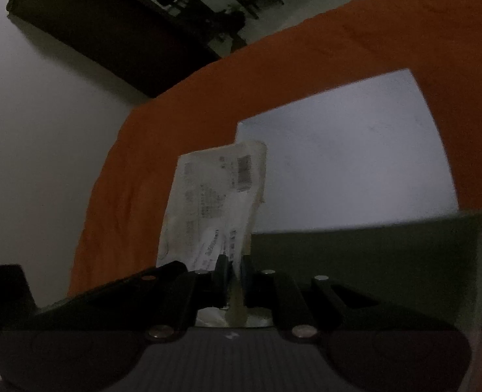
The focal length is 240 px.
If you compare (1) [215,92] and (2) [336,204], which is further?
(1) [215,92]

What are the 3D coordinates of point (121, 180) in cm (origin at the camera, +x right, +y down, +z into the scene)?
(-45.6, -6.5, 84.2)

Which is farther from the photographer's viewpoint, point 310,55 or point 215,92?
point 215,92

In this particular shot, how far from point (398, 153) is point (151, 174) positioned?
24.70 inches

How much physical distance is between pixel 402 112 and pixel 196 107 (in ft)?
1.780

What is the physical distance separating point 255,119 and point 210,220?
0.284 metres

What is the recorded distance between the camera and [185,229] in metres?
0.155

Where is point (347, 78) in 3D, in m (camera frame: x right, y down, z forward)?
(0.176, -0.197, 0.343)

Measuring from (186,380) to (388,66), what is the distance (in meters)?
0.434

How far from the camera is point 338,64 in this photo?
1.201ft

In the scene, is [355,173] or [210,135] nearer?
[355,173]

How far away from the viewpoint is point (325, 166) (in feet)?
0.908

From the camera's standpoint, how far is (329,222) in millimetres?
251

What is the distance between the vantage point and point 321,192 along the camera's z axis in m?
0.269

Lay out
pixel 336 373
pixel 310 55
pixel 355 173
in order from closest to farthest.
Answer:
pixel 336 373 → pixel 355 173 → pixel 310 55

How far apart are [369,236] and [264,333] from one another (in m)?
0.207

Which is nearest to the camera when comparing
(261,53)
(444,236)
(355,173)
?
(444,236)

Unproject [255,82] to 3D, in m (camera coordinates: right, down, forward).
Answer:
(0.034, -0.257, 0.504)

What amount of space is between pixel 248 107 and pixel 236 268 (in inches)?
16.68

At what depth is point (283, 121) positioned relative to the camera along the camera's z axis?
0.346 meters

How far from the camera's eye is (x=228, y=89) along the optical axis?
0.568 meters

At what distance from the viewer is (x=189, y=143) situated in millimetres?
586

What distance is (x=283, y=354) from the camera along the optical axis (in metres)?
0.048
